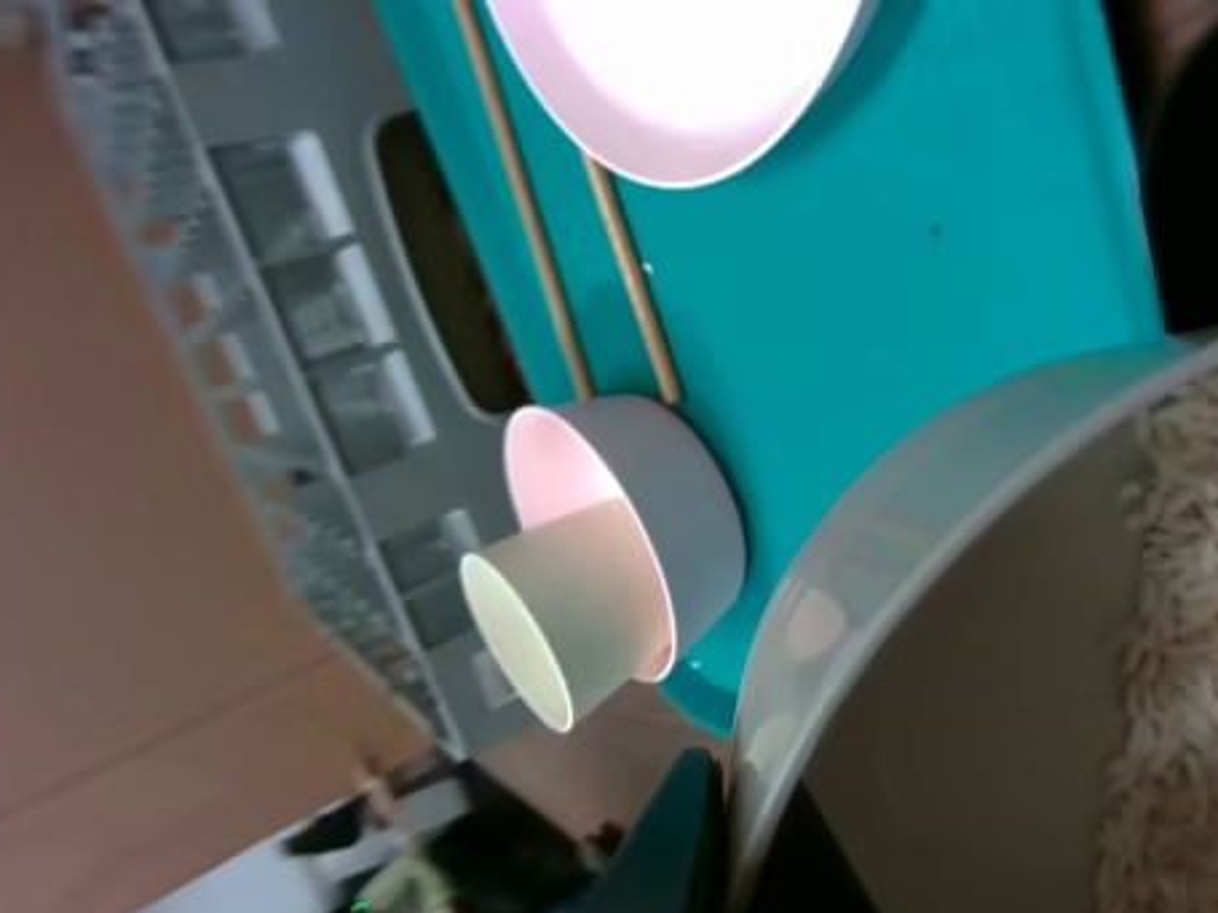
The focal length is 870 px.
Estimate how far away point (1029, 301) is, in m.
0.200
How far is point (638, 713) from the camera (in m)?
0.515
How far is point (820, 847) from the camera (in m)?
0.070
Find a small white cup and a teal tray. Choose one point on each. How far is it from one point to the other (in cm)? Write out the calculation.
Small white cup: pixel (560, 585), depth ≈ 30.2 cm
Teal tray: pixel (911, 258), depth ≈ 22.2 cm
Gap across the image ≈ 14.0 cm
Depth gap = 30.2 − 22.2 = 8.0 cm
Straight-line distance = √(gap across the image² + depth gap²) = √(14.0² + 8.0²) = 16.1 cm
